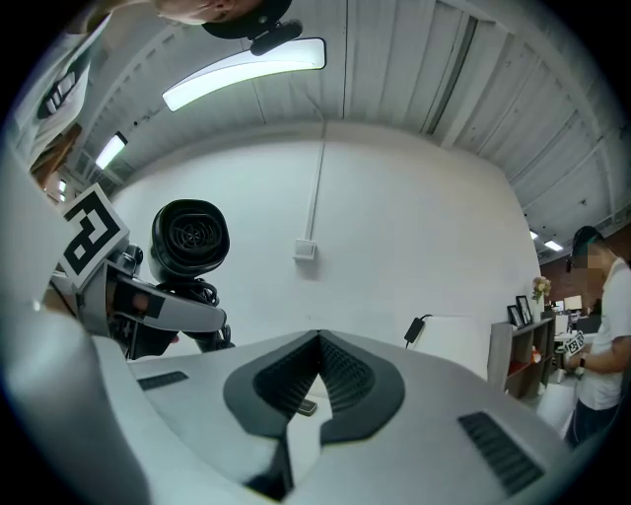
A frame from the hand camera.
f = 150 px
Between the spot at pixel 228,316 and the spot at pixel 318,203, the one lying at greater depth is the spot at pixel 318,203.
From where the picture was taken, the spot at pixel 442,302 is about 54.1 centimetres away.
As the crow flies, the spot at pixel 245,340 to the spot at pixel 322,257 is 49.2 centimetres.
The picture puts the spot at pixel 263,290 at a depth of 61.0 centimetres.
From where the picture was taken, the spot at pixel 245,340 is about 54.0 centimetres away.
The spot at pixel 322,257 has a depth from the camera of 64.2 centimetres.
